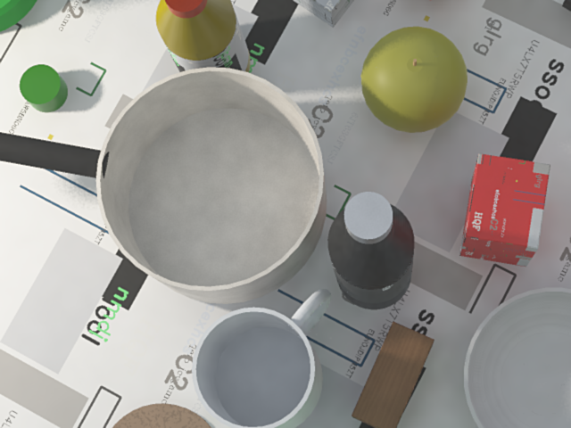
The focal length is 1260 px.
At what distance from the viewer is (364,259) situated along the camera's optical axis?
834 millimetres

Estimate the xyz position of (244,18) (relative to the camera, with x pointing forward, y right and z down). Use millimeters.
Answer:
(1056, -34, -164)

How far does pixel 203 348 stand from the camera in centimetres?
91.4

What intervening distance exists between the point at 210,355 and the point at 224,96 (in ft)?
0.69

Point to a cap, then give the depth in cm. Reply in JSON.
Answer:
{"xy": [43, 88], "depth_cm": 103.2}

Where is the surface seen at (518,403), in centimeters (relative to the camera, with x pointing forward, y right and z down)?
(97.1, 18.0, 14.6)

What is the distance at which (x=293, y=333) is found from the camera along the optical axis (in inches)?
38.83

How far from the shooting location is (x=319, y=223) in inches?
38.13

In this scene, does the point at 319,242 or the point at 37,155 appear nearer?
the point at 37,155

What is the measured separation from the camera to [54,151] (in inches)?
37.05

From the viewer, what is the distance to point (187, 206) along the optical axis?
102.4 centimetres

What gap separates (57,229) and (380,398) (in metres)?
0.30

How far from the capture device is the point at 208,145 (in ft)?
3.39

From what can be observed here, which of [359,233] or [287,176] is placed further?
[287,176]

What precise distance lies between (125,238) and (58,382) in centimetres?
13.3

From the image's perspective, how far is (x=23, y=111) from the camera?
1.06 metres

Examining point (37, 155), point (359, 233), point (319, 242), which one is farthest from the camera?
point (319, 242)

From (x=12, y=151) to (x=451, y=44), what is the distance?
34.5 cm

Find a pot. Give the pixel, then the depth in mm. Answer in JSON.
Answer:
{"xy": [203, 183], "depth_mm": 1027}
